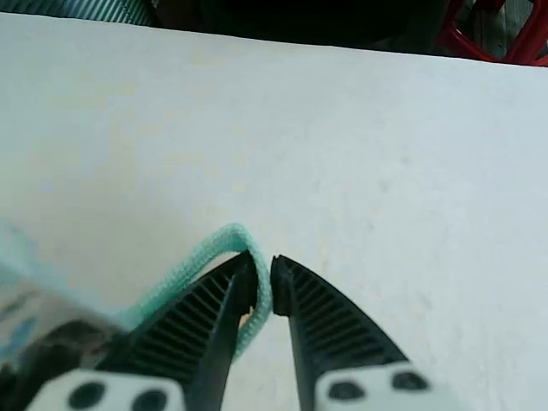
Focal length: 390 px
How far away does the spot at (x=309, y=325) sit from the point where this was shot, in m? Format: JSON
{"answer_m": 0.099}
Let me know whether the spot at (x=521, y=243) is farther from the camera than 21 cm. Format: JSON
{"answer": true}
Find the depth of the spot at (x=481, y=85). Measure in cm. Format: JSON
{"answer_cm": 33.3}
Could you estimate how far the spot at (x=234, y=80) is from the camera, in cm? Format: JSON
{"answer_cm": 34.6}
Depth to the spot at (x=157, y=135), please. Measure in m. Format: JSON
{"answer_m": 0.336}
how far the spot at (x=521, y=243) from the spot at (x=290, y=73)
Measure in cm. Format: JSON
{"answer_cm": 22.9}
